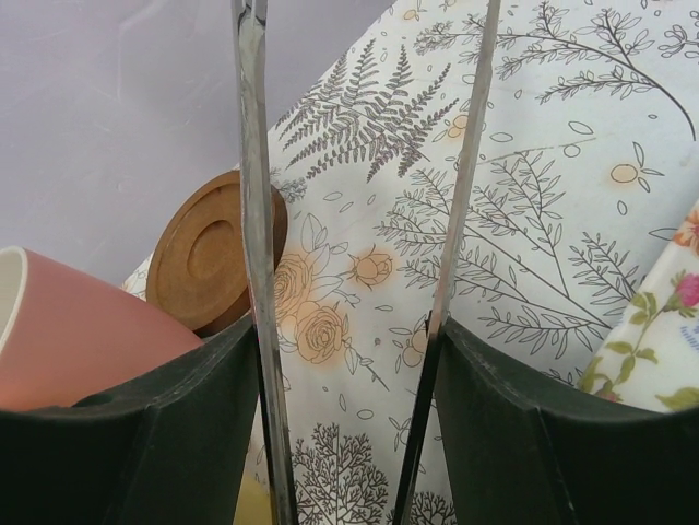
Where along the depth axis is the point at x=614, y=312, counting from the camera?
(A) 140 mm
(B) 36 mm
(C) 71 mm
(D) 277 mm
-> A
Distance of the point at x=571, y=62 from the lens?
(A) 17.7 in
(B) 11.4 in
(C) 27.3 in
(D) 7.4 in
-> D
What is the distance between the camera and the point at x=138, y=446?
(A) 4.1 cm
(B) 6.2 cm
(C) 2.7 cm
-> B
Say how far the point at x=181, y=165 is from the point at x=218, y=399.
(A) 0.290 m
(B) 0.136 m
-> A
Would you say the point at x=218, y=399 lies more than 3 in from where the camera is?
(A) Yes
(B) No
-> A
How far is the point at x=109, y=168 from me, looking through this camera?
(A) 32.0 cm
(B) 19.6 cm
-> A
